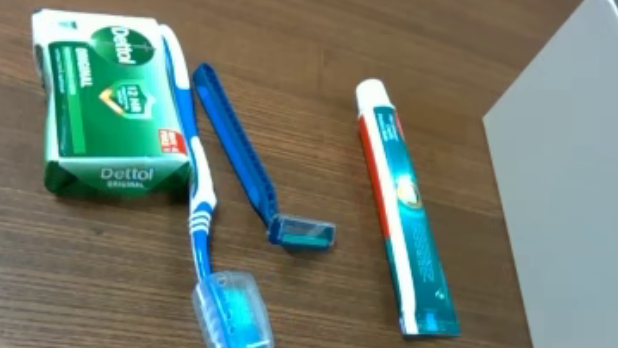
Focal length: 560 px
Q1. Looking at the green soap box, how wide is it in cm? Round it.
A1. 5 centimeters

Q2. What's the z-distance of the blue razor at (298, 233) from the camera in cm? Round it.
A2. 25 centimeters

